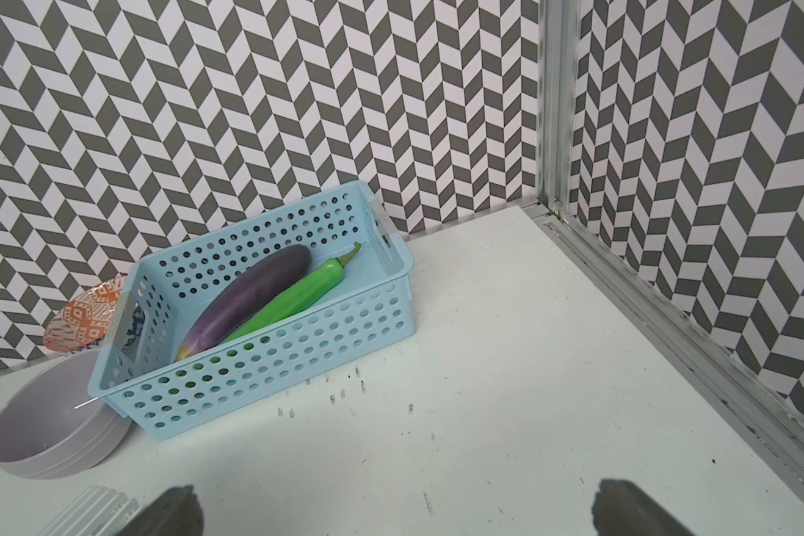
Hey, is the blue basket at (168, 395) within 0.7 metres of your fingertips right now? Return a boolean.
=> True
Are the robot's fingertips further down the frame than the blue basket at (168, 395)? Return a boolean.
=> True
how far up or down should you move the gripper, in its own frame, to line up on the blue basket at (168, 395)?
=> 0.173 metres down
